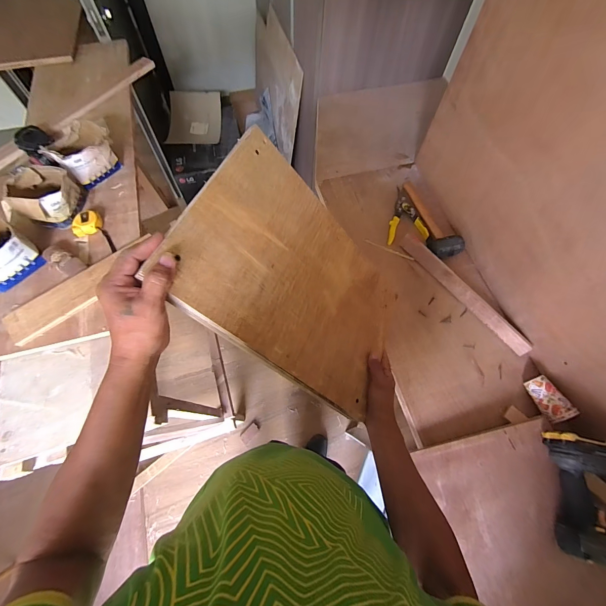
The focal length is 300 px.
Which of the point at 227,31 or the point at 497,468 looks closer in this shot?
the point at 497,468

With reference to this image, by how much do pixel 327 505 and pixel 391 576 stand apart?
0.331 ft

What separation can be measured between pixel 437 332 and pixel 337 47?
1.031m

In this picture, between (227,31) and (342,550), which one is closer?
(342,550)

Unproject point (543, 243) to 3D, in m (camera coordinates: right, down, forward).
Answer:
(0.547, -0.135, 0.687)

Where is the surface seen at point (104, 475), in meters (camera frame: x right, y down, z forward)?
(-0.220, 0.192, 0.336)

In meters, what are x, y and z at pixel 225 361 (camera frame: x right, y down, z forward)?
(-0.398, 0.301, 1.556)

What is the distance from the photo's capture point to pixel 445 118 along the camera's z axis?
0.871 meters

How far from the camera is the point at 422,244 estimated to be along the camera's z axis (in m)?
0.897

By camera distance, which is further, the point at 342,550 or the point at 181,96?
the point at 181,96

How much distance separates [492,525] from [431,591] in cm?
32.3

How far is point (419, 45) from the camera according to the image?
3.703 feet

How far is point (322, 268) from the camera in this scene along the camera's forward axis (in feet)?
1.760

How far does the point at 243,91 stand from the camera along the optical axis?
2.026 m

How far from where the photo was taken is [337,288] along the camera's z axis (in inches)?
21.88

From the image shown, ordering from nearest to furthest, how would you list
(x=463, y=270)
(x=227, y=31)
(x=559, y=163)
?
(x=559, y=163) < (x=463, y=270) < (x=227, y=31)

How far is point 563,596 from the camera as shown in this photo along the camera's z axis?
55.2cm

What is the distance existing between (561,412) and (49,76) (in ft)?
5.919

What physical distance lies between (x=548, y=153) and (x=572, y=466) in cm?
63.6

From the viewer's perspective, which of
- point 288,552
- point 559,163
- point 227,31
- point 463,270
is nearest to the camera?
point 288,552

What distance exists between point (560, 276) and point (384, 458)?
1.831 ft

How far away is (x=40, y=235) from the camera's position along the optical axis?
31.17 inches

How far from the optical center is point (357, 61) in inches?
44.30
